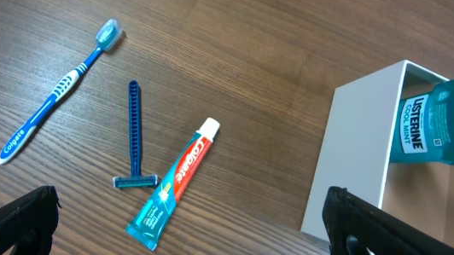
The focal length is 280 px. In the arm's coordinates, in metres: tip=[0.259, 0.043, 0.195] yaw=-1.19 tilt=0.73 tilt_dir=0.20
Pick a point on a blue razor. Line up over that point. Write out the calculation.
Blue razor: pixel (137, 181)
Going straight down, the gripper lands at: (158, 184)
Offset right in the picture: about -0.021 m
Offset up in the picture: about 0.003 m
Picture right, in the arm's axes = (cos(yaw), sin(yaw)) = (cos(-1.19), sin(-1.19)) = (0.372, -0.928)
Picture up, in the arm's axes = (-sin(yaw), cos(yaw)) = (0.928, 0.372)
Move = offset right * picture right + offset up * picture up = -0.021 * (0.372, -0.928) + 0.003 * (0.928, 0.372) = (-0.005, 0.021) m
Target = tip + move = (0.259, 0.043) + (-0.005, 0.021) = (0.254, 0.064) m
Distance to move = sqrt((-0.005)^2 + 0.021^2) = 0.022 m
Lined up already (within 0.02 m)? 0.022 >= 0.02, so no
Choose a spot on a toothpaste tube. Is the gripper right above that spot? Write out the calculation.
Toothpaste tube: pixel (145, 228)
Going straight down, the gripper lands at: (158, 184)
Offset right in the picture: about -0.011 m
Offset up in the picture: about -0.042 m
Picture right, in the arm's axes = (cos(yaw), sin(yaw)) = (cos(-1.19), sin(-1.19)) = (0.372, -0.928)
Picture up, in the arm's axes = (-sin(yaw), cos(yaw)) = (0.928, 0.372)
Move = offset right * picture right + offset up * picture up = -0.011 * (0.372, -0.928) + (-0.042) * (0.928, 0.372) = (-0.043, -0.005) m
Target = tip + move = (0.259, 0.043) + (-0.043, -0.005) = (0.216, 0.038) m
Distance to move = sqrt((-0.043)^2 + (-0.005)^2) = 0.043 m
Lined up (within 0.02 m)? 0.043 >= 0.02, so no
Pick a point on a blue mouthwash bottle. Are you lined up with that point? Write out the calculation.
Blue mouthwash bottle: pixel (429, 128)
Going straight down, the gripper lands at: (158, 184)
Offset right in the picture: about 0.235 m
Offset up in the picture: about 0.052 m
Picture right, in the arm's axes = (cos(yaw), sin(yaw)) = (cos(-1.19), sin(-1.19)) = (0.372, -0.928)
Picture up, in the arm's axes = (-sin(yaw), cos(yaw)) = (0.928, 0.372)
Move = offset right * picture right + offset up * picture up = 0.235 * (0.372, -0.928) + 0.052 * (0.928, 0.372) = (0.136, -0.199) m
Target = tip + move = (0.259, 0.043) + (0.136, -0.199) = (0.395, -0.156) m
Distance to move = sqrt(0.136^2 + (-0.199)^2) = 0.241 m
Lined up (within 0.02 m)? 0.241 >= 0.02, so no
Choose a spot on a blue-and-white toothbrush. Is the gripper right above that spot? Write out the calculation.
Blue-and-white toothbrush: pixel (109, 33)
Going straight down, the gripper lands at: (158, 184)
Offset right in the picture: about -0.061 m
Offset up in the picture: about 0.159 m
Picture right, in the arm's axes = (cos(yaw), sin(yaw)) = (cos(-1.19), sin(-1.19)) = (0.372, -0.928)
Picture up, in the arm's axes = (-sin(yaw), cos(yaw)) = (0.928, 0.372)
Move = offset right * picture right + offset up * picture up = -0.061 * (0.372, -0.928) + 0.159 * (0.928, 0.372) = (0.125, 0.116) m
Target = tip + move = (0.259, 0.043) + (0.125, 0.116) = (0.384, 0.159) m
Distance to move = sqrt(0.125^2 + 0.116^2) = 0.171 m
Lined up (within 0.02 m)? 0.171 >= 0.02, so no
